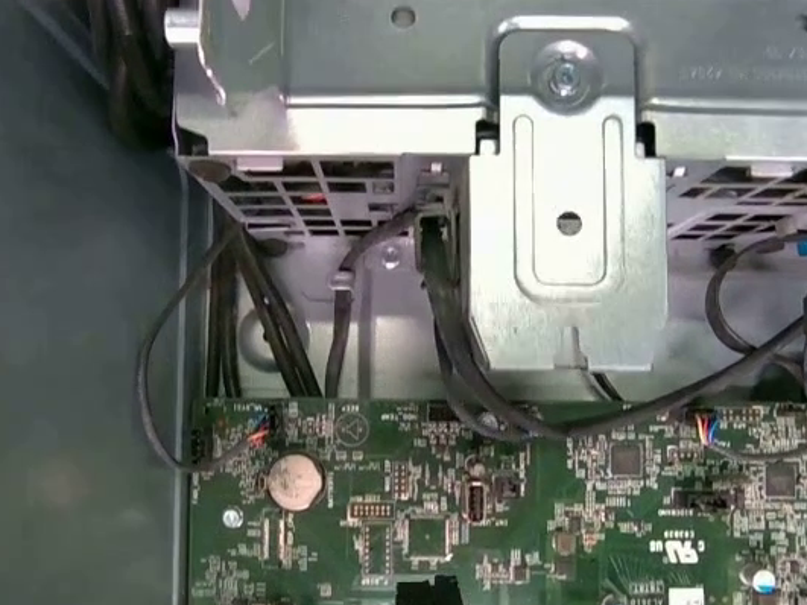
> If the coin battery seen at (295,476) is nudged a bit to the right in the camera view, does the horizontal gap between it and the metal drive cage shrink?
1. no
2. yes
2.
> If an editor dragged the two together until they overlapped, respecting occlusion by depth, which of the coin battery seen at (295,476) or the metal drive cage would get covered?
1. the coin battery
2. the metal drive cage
1.
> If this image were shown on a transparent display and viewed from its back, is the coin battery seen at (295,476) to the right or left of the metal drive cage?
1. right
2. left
1.
